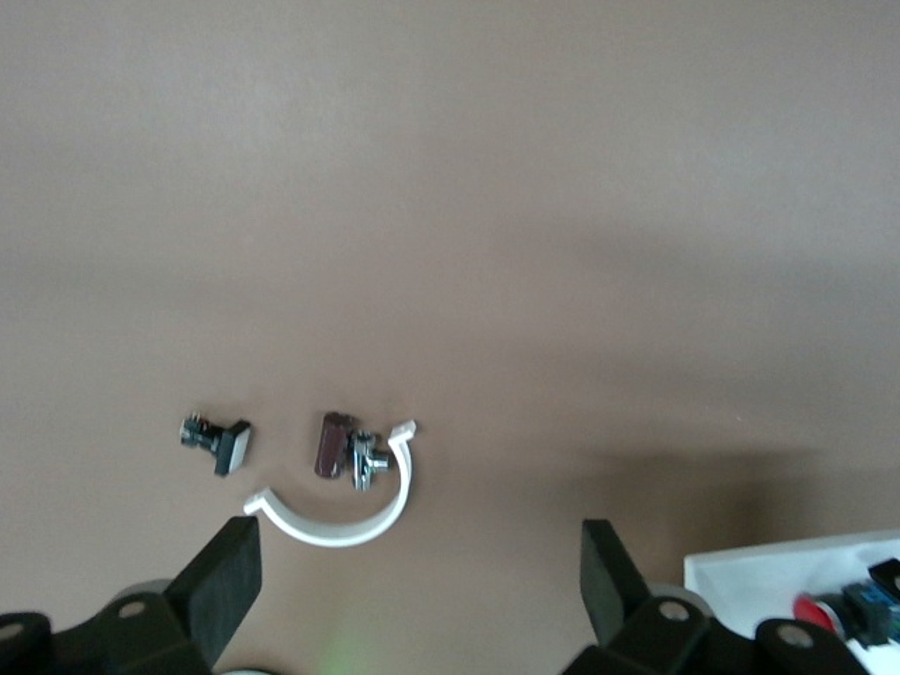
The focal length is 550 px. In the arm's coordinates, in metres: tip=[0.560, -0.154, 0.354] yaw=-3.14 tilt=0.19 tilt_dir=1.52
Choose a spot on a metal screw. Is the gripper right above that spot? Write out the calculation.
Metal screw: pixel (370, 460)
Spot straight below the gripper: (446, 304)
Gap right in the image ≈ -0.078 m
Gap up in the image ≈ -0.153 m
Image right, in the arm's axes = (cos(yaw), sin(yaw)) = (cos(-3.14), sin(-3.14)) = (-1.000, -0.002)
Image up, in the arm's axes = (-sin(yaw), cos(yaw)) = (0.002, -1.000)
Move = gap right × image right + gap up × image up = -0.078 × (-1.000, -0.002) + (-0.153) × (0.002, -1.000) = (0.078, 0.153) m
Goal = tip + move = (0.560, -0.154) + (0.078, 0.153) = (0.638, -0.001) m
Distance to move = √(0.078² + 0.153²) = 0.172 m
Lined up (within 0.02 m)? 0.172 ≥ 0.02, so no
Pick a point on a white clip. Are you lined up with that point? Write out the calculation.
White clip: pixel (339, 536)
Spot straight below the gripper: (446, 304)
Gap right in the image ≈ -0.117 m
Gap up in the image ≈ -0.245 m
Image right, in the arm's axes = (cos(yaw), sin(yaw)) = (cos(-3.14), sin(-3.14)) = (-1.000, -0.002)
Image up, in the arm's axes = (-sin(yaw), cos(yaw)) = (0.002, -1.000)
Move = gap right × image right + gap up × image up = -0.117 × (-1.000, -0.002) + (-0.245) × (0.002, -1.000) = (0.117, 0.245) m
Goal = tip + move = (0.560, -0.154) + (0.117, 0.245) = (0.677, 0.091) m
Distance to move = √(0.117² + 0.245²) = 0.272 m
Lined up (within 0.02 m)? 0.272 ≥ 0.02, so no
